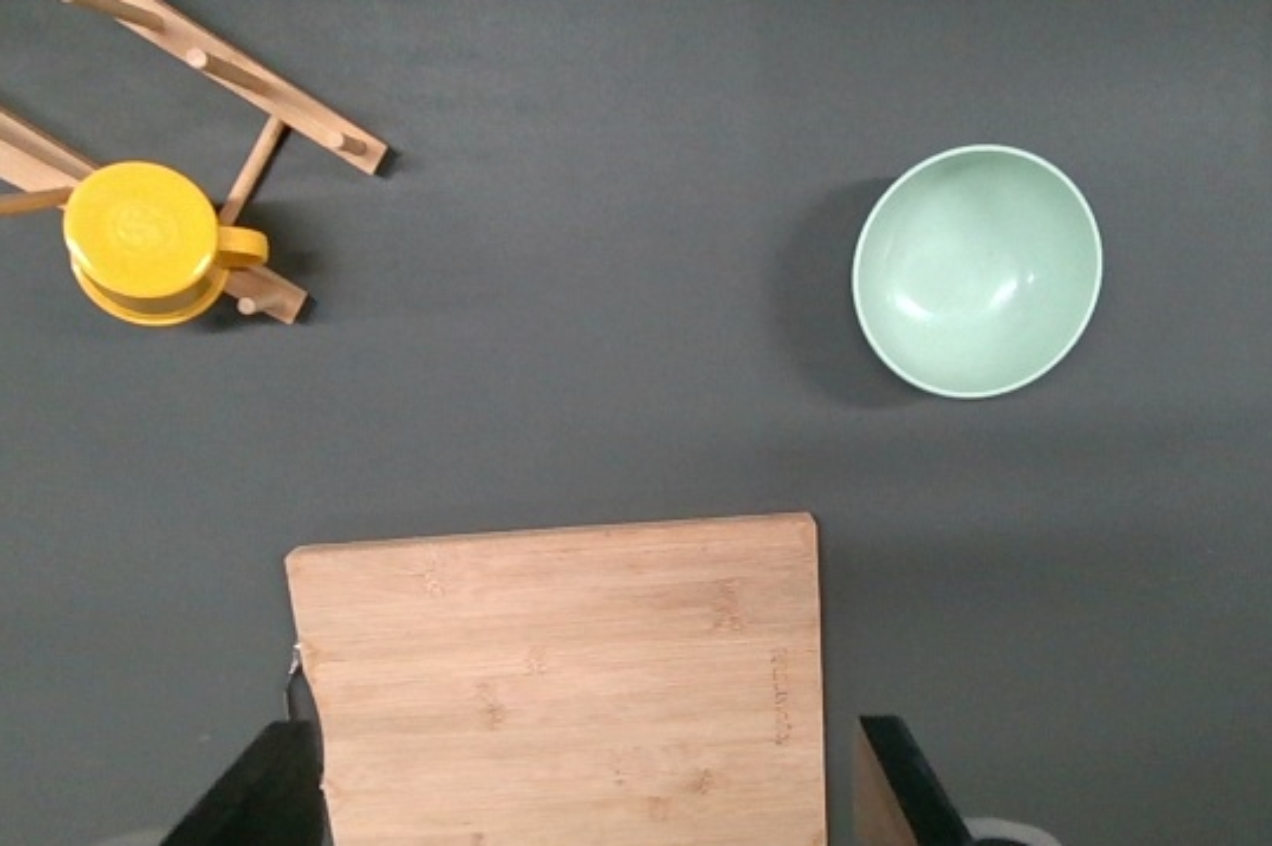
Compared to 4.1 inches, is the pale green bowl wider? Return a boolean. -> true
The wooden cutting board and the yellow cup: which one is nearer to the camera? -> the yellow cup
